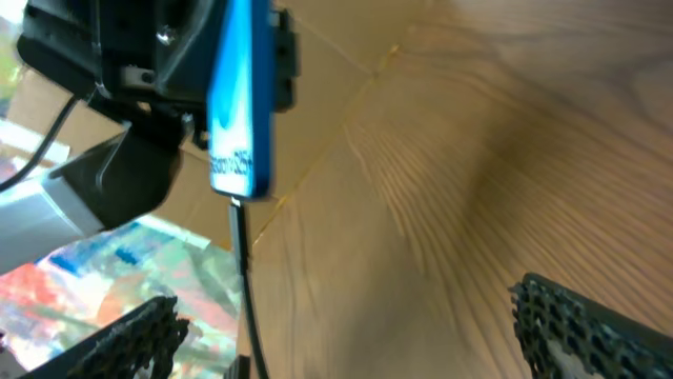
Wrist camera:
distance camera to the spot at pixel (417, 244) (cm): 39.1
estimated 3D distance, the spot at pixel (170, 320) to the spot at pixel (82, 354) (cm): 2.8
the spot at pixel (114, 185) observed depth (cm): 23.9
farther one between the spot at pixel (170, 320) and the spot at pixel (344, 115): spot at pixel (344, 115)
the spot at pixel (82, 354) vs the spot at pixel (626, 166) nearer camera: spot at pixel (82, 354)
